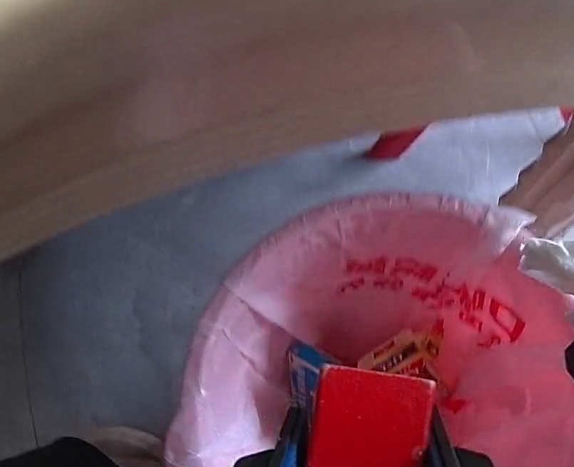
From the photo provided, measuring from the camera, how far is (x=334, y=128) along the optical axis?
0.161 meters

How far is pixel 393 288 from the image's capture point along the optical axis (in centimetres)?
36.2

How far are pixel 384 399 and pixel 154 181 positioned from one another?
11.4cm

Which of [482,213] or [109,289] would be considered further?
[109,289]

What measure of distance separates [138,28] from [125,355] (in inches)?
19.78

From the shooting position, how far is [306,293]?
322mm

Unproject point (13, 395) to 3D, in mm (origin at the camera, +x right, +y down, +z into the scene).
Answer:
(-405, 202, 510)

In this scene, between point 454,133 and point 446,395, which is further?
point 454,133

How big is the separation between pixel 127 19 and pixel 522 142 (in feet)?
2.069

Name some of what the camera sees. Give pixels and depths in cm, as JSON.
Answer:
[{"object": "blue carton", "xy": [305, 365], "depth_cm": 39.0}, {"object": "pink bag", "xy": [237, 395], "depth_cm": 27.9}, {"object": "grey floor", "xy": [94, 310], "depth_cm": 54.1}, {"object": "red box", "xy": [371, 438], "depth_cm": 9.3}, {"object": "yellow packet", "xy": [401, 353], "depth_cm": 38.0}, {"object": "pale table", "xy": [222, 32], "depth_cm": 9.3}]

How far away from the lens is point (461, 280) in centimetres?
30.5

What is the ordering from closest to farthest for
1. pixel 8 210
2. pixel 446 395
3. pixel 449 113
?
pixel 8 210 < pixel 449 113 < pixel 446 395

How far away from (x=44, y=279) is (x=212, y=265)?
0.261 m

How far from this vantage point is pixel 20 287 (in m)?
0.566

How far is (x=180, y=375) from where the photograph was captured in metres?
0.500

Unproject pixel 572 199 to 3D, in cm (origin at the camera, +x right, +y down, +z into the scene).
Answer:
(25.0, -4.0, 33.1)

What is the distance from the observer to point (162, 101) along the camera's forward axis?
109 millimetres

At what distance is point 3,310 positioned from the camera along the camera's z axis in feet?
1.824
